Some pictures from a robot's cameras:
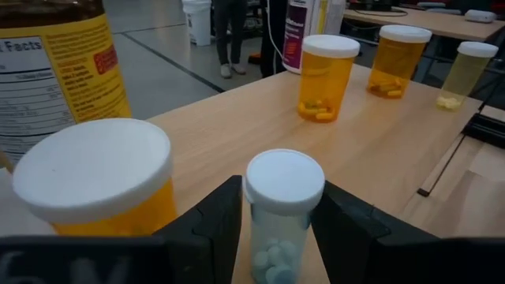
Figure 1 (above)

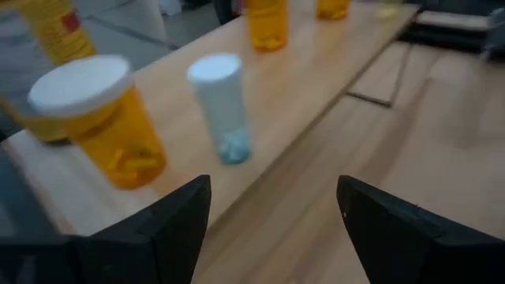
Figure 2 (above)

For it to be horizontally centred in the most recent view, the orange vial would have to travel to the right.
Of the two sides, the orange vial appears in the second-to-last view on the right.
